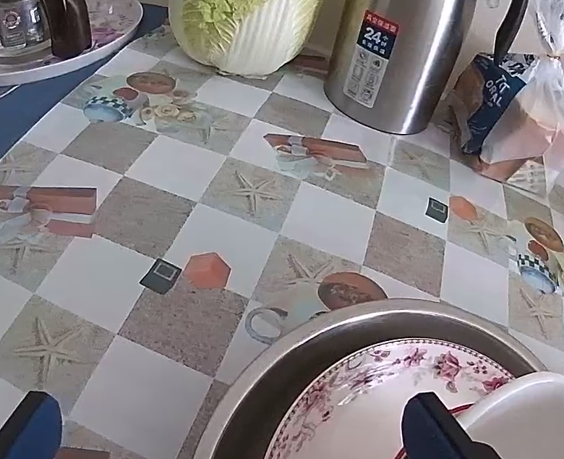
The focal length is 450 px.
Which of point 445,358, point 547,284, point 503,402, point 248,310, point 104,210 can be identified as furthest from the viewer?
point 547,284

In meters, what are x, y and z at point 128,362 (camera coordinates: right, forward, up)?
(-0.091, 0.244, -0.079)

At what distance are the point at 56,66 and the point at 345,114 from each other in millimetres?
315

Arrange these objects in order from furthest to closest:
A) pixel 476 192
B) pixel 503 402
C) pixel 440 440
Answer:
pixel 476 192 → pixel 503 402 → pixel 440 440

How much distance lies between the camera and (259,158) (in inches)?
14.97

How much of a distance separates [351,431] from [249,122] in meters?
0.294

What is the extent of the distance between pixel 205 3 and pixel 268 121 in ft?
0.427

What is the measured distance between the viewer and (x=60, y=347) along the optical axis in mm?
240

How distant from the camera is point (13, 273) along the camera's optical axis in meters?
0.264

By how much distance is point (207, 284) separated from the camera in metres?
0.291

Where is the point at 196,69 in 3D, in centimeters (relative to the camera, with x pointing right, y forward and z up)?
(-9.0, 46.0, 17.7)

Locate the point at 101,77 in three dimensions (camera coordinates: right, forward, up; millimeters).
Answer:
(-186, 424, 165)

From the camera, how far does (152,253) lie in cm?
29.7

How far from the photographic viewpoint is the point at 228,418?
0.586ft

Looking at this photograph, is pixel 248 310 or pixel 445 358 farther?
pixel 248 310

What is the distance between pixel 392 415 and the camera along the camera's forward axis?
0.725 feet

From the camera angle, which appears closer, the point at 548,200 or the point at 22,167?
the point at 22,167

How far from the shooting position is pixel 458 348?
228 millimetres

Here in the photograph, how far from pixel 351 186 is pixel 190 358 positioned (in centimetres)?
20.4

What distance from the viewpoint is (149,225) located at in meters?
0.313

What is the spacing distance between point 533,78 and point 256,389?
37.7cm

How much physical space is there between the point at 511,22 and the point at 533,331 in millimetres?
268

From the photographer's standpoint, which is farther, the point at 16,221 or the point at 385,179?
the point at 385,179
